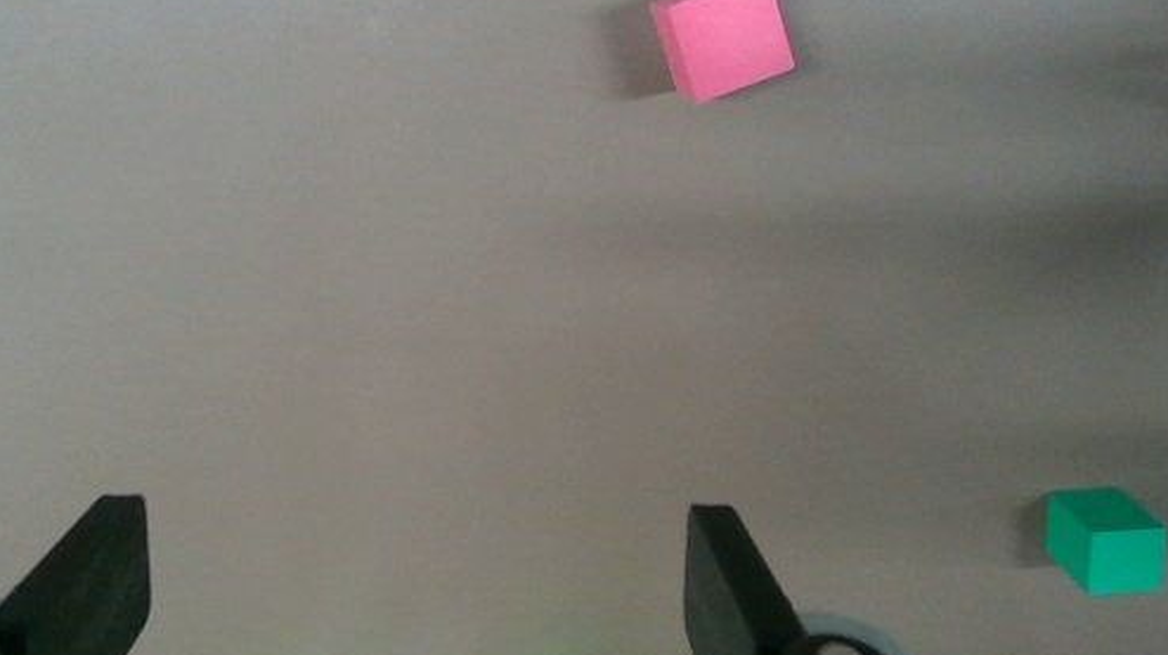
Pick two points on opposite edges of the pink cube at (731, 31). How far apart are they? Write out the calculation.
Actual span ~ 6.7 cm
Edges: (665, 54), (779, 16)
Apparent span = sqrt((779 - 665)**2 + (54 - 16)**2) = 120 px
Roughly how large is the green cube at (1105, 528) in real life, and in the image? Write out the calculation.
Actual span ~ 7.2 cm
Edges: (1105, 488), (1105, 594)
Apparent span = 594 - 488 = 106 px
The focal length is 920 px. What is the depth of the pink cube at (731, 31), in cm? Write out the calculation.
Distance from the camera = focal length * actual span / apparent span = 920 * 6.7 / 120 = 51.4 cm
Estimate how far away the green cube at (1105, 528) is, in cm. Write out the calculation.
Distance from the camera = focal length * actual span / apparent span = 920 * 7.2 / 106 = 62.5 cm
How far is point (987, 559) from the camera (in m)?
0.669
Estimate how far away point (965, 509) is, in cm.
65.9
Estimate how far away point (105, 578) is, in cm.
13.4
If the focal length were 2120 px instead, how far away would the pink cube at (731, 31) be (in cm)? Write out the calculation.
Distance from the camera = focal length * actual span / apparent span = 2120 * 6.7 / 120 = 118.4 cm
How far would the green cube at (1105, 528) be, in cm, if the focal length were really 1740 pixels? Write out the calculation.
Distance from the camera = focal length * actual span / apparent span = 1740 * 7.2 / 106 = 118.2 cm
